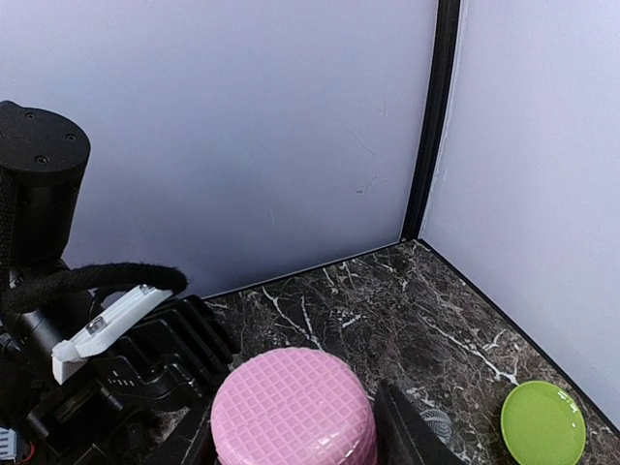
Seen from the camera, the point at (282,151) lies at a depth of 51 cm.
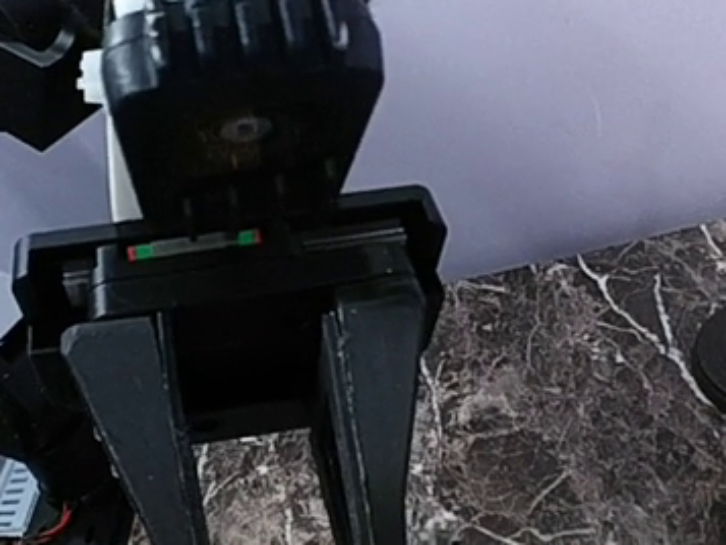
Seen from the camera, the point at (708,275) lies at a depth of 51 cm.
